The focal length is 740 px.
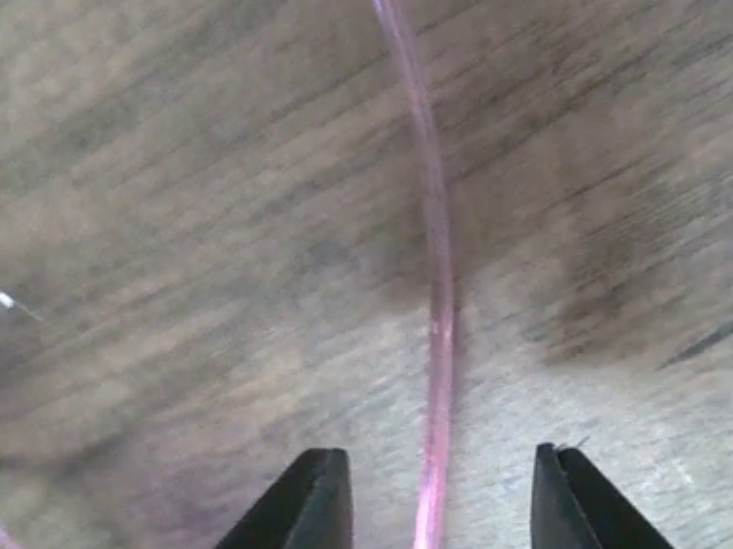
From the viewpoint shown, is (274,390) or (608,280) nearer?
(608,280)

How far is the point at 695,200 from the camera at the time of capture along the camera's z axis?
0.099 meters

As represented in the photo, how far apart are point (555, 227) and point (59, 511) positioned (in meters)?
0.110

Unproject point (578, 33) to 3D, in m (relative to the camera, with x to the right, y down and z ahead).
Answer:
(0.029, -0.032, 0.096)

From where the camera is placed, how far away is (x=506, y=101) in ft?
0.333

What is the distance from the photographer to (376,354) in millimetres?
120

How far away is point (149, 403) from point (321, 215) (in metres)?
0.049

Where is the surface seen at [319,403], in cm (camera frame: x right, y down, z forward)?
(-0.7, 2.1, 12.6)

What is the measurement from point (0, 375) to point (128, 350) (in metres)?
0.028

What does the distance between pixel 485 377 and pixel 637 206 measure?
0.035m

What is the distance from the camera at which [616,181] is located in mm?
101

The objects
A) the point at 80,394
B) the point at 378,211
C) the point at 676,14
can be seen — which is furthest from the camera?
the point at 80,394

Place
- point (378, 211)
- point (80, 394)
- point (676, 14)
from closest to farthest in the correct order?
point (676, 14) → point (378, 211) → point (80, 394)

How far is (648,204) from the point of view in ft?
0.331

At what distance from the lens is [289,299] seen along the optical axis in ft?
0.397

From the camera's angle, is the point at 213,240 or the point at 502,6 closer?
the point at 502,6

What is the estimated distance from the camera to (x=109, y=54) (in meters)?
0.116

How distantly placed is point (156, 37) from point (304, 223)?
0.118 ft

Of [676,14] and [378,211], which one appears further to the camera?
[378,211]

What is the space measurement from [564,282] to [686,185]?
2.2cm

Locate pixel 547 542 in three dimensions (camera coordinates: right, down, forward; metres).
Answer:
(0.023, 0.033, 0.092)

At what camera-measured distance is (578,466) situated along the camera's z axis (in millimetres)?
85

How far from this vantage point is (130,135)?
0.391 feet
